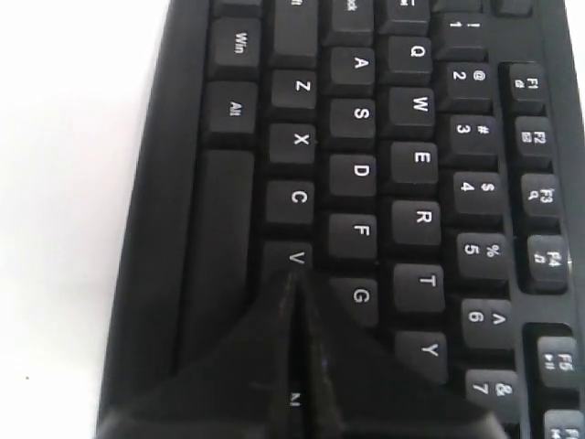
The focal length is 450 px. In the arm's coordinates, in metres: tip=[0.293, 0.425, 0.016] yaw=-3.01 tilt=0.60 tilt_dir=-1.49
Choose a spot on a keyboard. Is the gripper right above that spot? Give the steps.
Keyboard: pixel (387, 146)
Spot straight below the gripper: (296, 327)
Error right in the image ≈ 0.029 m
Error up in the image ≈ 0.056 m
Image right, in the arm's axes = (cos(yaw), sin(yaw)) = (cos(-3.01), sin(-3.01)) = (-0.991, -0.131)
Image up, in the arm's axes = (-sin(yaw), cos(yaw)) = (0.131, -0.991)
Move = error right · image right + error up · image up = 0.029 · (-0.991, -0.131) + 0.056 · (0.131, -0.991) = (-0.021, -0.059) m
New position = tip + move = (0.293, 0.425) + (-0.021, -0.059) = (0.272, 0.366) m
Length of the move = √((-0.021)² + (-0.059)²) = 0.063 m
Lined up (within 0.02 m)? 0.063 ≥ 0.02, so no
